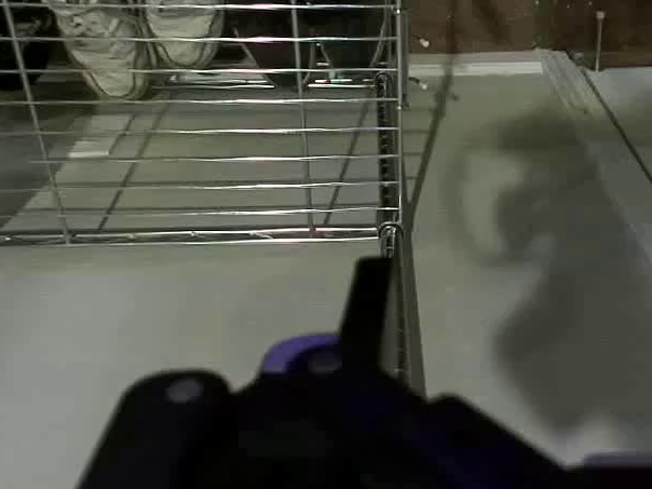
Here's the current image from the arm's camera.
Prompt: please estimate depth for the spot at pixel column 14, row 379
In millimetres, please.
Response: The spot at pixel column 14, row 379 sits about 415 millimetres away.

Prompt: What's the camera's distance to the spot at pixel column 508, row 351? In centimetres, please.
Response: 39.6 centimetres or so.

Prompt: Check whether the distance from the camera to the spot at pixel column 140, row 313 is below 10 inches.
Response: No.

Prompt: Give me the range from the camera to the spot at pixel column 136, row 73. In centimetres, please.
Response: Its depth is about 58.8 centimetres.

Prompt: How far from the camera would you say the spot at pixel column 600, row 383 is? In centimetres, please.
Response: It's about 37.2 centimetres away.

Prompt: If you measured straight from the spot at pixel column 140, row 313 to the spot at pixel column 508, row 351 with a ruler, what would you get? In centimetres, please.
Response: 19.7 centimetres

